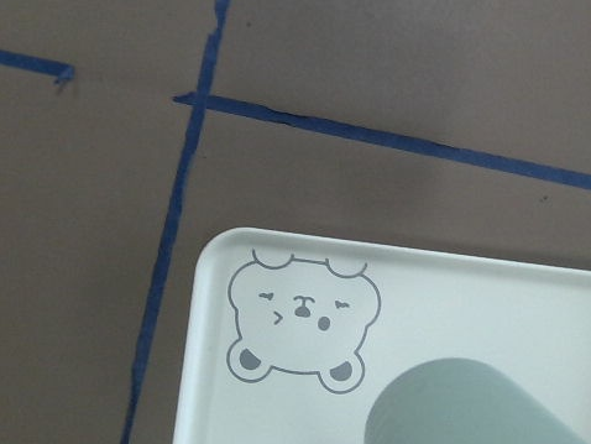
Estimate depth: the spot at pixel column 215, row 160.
I'd say 15.6 inches.
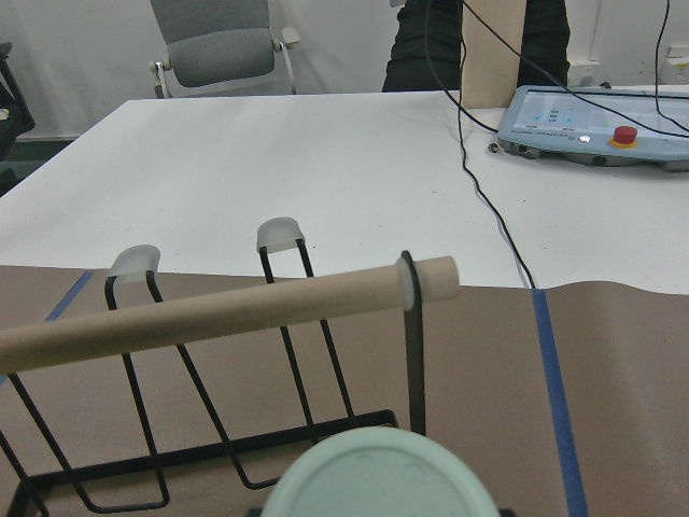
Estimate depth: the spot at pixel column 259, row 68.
I'd say 81.6 inches.
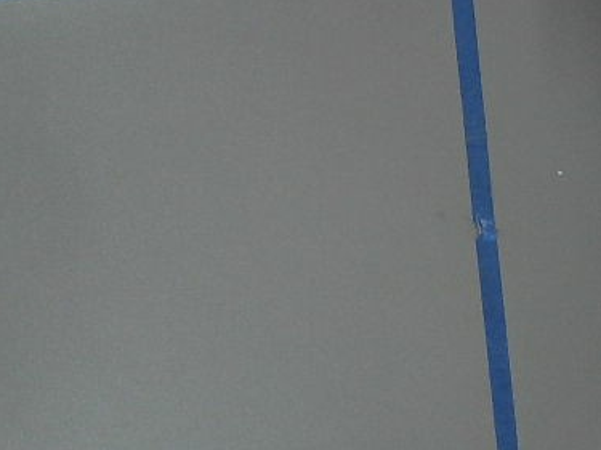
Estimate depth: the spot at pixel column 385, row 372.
I'd say 14.0 inches.
